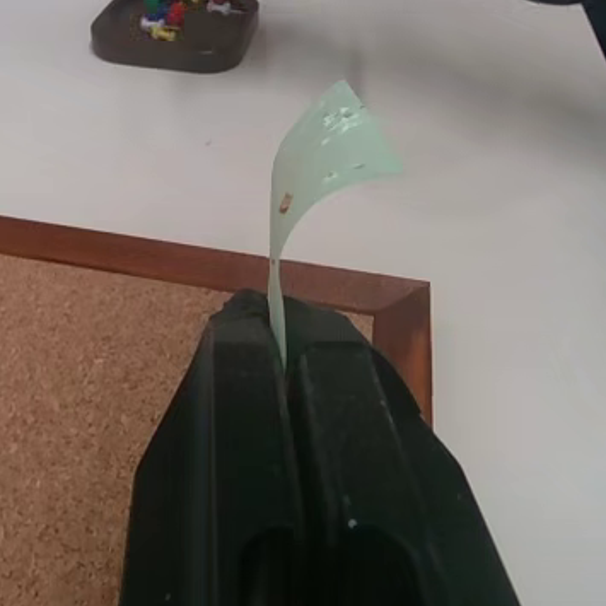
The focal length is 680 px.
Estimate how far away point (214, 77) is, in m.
0.369
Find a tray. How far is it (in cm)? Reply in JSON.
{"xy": [180, 41], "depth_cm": 37.0}
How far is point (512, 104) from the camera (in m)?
0.356
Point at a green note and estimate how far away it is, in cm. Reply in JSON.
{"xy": [332, 164], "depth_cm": 9.7}
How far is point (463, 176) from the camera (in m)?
0.305
